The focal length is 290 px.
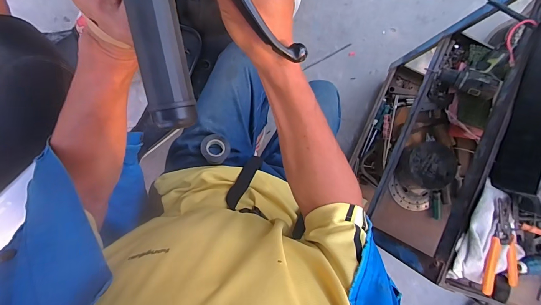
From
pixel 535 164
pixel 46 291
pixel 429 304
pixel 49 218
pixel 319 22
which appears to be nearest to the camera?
pixel 46 291

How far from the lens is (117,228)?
1.852 feet

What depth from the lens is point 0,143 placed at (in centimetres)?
48.0

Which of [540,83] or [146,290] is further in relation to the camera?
[540,83]

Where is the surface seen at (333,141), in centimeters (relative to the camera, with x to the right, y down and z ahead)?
(7.4, -1.3, 34.4)

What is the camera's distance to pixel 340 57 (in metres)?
1.173

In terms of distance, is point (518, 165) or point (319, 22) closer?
point (518, 165)

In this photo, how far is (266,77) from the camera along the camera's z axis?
29.0cm

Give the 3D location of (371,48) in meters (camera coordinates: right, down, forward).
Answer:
(0.411, -0.425, 1.183)

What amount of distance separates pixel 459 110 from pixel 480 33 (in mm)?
615

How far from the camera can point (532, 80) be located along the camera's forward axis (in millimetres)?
489

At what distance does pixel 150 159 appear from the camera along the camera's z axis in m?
1.071

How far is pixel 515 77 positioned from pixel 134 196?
770mm

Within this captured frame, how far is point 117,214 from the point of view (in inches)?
22.42

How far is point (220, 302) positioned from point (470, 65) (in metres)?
0.870

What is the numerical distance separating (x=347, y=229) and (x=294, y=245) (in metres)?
0.069

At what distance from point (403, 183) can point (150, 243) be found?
699 mm

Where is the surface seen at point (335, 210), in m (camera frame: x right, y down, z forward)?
(0.081, 0.072, 0.363)

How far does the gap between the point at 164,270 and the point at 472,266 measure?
1.565 feet

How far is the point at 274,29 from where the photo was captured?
266 mm

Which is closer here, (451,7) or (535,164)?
(535,164)

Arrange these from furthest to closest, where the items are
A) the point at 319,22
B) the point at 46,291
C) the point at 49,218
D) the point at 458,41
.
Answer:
the point at 319,22, the point at 458,41, the point at 49,218, the point at 46,291

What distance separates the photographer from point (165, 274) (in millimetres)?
265
